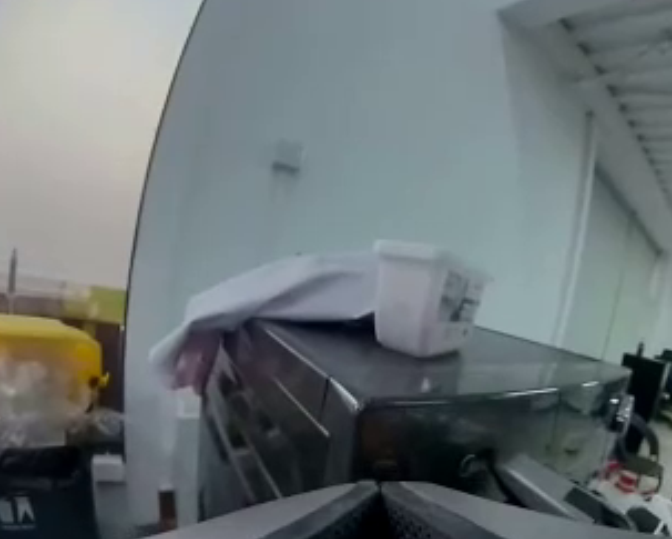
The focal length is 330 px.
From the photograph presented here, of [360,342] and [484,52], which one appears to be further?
[484,52]

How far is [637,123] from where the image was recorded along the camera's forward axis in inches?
79.70

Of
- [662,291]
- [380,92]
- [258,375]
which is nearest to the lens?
[258,375]

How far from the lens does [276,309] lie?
0.324 m

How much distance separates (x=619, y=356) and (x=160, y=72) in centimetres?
497.7

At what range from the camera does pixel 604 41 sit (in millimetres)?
1487

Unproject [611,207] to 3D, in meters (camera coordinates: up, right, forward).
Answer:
(0.684, 2.609, 2.645)

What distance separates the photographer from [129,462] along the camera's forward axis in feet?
2.755

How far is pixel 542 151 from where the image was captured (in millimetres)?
1654

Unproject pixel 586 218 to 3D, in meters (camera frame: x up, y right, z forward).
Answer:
(0.396, 1.679, 1.937)

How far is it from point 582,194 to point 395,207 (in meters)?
1.618

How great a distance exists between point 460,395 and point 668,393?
6118mm

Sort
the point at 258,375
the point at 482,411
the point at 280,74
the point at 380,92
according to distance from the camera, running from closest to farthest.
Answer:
the point at 482,411
the point at 258,375
the point at 280,74
the point at 380,92

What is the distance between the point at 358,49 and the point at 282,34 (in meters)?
0.270

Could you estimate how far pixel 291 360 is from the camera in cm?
22.6

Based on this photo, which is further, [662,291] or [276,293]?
[662,291]

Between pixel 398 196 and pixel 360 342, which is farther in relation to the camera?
pixel 398 196

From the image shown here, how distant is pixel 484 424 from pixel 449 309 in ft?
0.352

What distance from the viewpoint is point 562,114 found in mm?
1745

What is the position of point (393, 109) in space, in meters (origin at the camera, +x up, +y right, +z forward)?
(0.588, 0.200, 1.180)

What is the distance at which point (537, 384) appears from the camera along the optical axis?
0.725ft

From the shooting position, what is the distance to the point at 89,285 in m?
1.067

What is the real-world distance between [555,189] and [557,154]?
22.0 centimetres
